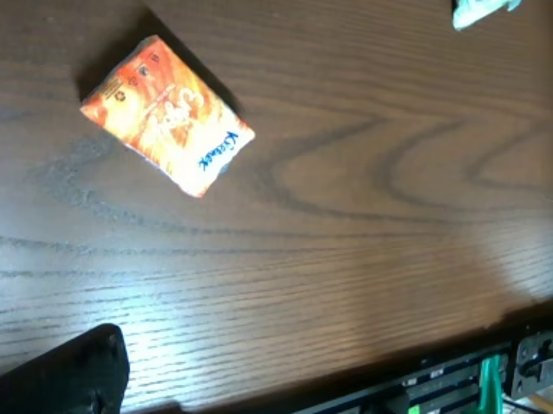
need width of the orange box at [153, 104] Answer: 0.048 m
